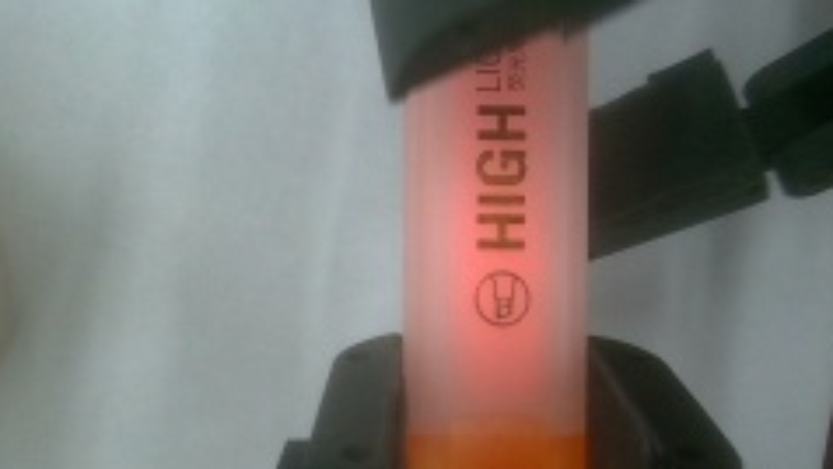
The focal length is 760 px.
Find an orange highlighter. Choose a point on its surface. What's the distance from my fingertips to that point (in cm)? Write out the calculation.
Where the fingertips would meet: pixel (489, 397), depth ≈ 11.2 cm
Orange highlighter: pixel (495, 117), depth ≈ 8.2 cm
Ahead = object depth - fingertip depth = 8.2 - 11.2 = -3.0 cm
Right of the fingertips ≈ -0.2 cm
Down from the fingertips ≈ -3.2 cm
Straight-line distance = √(ahead² + right² + down²) = √((-3.0)² + (-0.2)² + (-3.2)²) = 4.4 cm
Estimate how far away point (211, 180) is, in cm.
16.3
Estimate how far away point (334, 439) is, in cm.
7.6
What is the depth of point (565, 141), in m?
0.082
